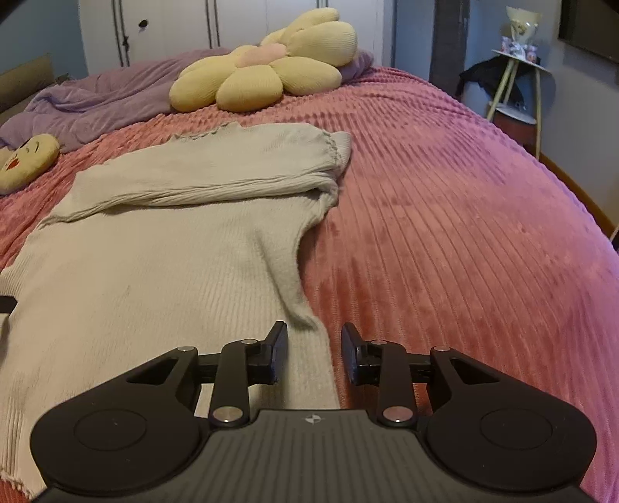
Say how far the flower cushion at <267, 73> is from the surface at <464, 225>.
1: 0.923 metres
2: 1.477 metres
3: 0.577 metres
4: 2.364 metres

3: 0.577 metres

How far away from the viewer does the flower cushion at <267, 73> sit?
1: 0.563 metres
2: 1.043 metres

1: 0.563 metres

What's the as-the-crow-flies distance from the surface at <94, 261> to the surface at <485, 68>?
1: 0.664 metres
2: 1.274 metres
3: 4.686 metres
4: 2.443 metres

4: 2.443 metres

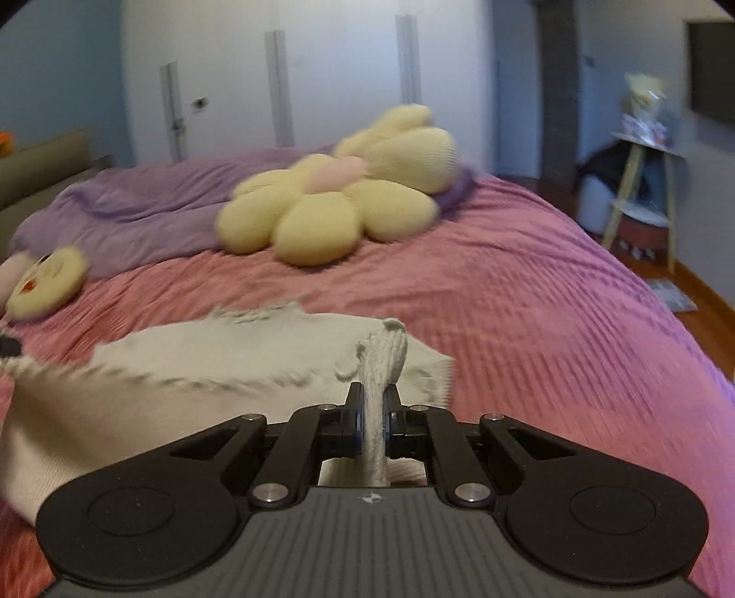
Say how far the surface at <411, 335> is from the wooden side table at <644, 215>.
1: 1.058 metres
2: 0.593 metres
3: 0.333 metres
4: 1.888 metres

4: 1.888 metres

How far away from the viewer does the wooden side table at <644, 215> sit?
1: 0.395 metres
2: 1.405 metres
3: 2.648 metres
4: 0.745 metres

2: 1.405 metres

What's the as-the-crow-flies distance from the surface at <650, 236> to the surface at <161, 343>?
1: 1.521 metres
2: 3.047 metres
3: 1.074 metres
4: 2.152 metres

4: 2.152 metres

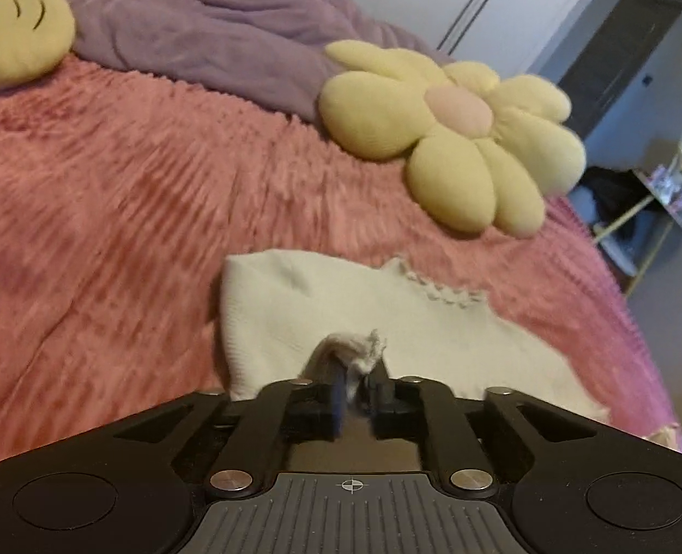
Say how far the purple duvet at <175, 1> is from the pink bedspread at <77, 209>.
1: 0.538 metres
2: 1.105 metres

1: 0.538 metres

How far away from the viewer does the small cream knitted garment at <306, 307> sit?
1: 0.322 metres
2: 0.651 metres

1: 0.322 metres

What's the as-the-crow-flies distance from the yellow flower cushion at <459, 138> to the small cream knitted garment at <306, 307>?
1: 0.059 metres
2: 0.445 metres
3: 0.116 metres
4: 0.228 metres

2: 0.445 metres

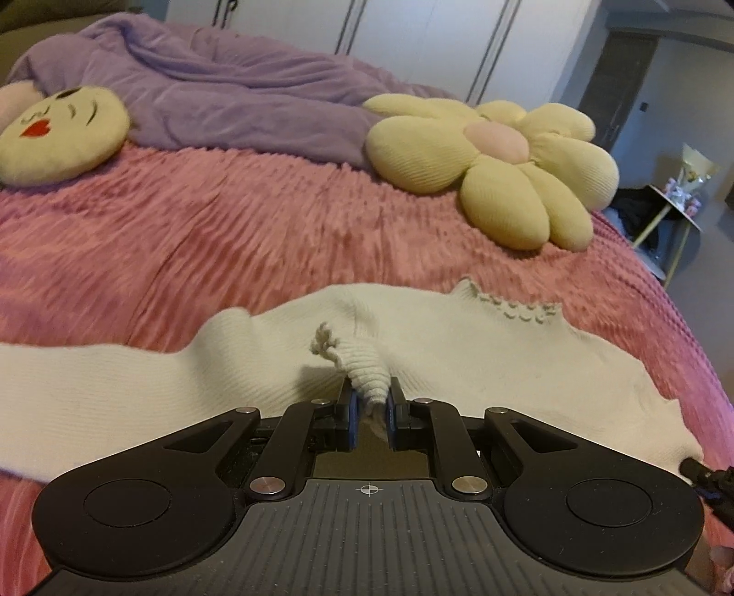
Say how far the pink bedspread at <220, 239> is from the yellow flower cushion at <496, 170>.
1: 0.695 metres
2: 0.426 metres

2: 0.426 metres

How far away from the viewer does the pink bedspread at <220, 239> sit?
1: 0.828 metres
2: 0.492 metres
3: 0.292 metres

3: 0.292 metres

What's the as-the-crow-flies distance from the small cream knit sweater at <482, 349> to the purple blanket at <220, 92>?
1: 2.006 metres
2: 1.121 metres
3: 0.626 metres
4: 3.591 metres

3: 0.626 metres

